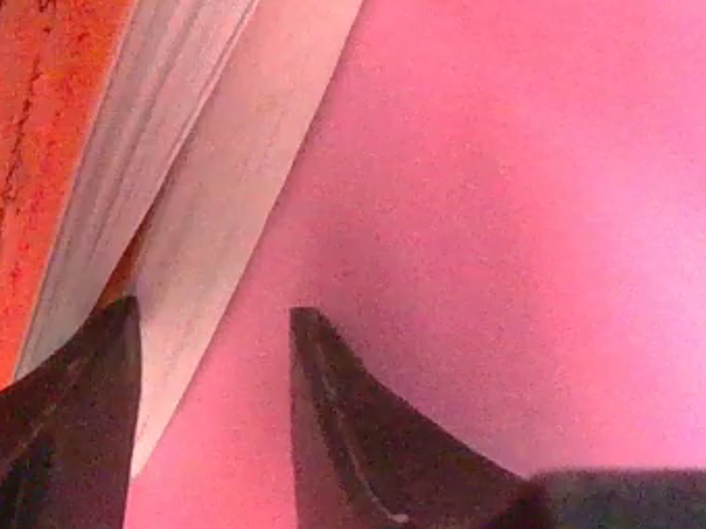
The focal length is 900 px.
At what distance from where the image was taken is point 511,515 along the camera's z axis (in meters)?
0.04

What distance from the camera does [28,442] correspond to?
0.09 m

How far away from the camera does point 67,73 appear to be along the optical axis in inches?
4.62

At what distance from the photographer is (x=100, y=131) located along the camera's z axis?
0.12 meters

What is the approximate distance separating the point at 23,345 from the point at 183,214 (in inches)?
1.36

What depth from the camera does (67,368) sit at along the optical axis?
0.354ft

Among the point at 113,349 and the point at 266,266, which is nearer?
the point at 113,349

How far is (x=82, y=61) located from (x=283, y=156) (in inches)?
2.09

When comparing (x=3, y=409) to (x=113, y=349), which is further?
(x=113, y=349)

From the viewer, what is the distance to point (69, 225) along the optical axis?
0.13 metres

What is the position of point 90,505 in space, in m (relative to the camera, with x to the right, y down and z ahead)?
(-0.029, 0.027, 0.099)

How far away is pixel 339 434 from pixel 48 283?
6.3 cm

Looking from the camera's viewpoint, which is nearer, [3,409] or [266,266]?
[3,409]

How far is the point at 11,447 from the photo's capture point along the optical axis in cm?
8.4

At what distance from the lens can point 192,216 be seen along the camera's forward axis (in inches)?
6.14

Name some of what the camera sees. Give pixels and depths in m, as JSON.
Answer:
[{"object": "book", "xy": [59, 30], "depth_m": 0.116}]

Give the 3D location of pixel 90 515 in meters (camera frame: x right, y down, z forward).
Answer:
(-0.029, 0.028, 0.099)

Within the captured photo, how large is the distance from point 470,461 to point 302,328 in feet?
0.16
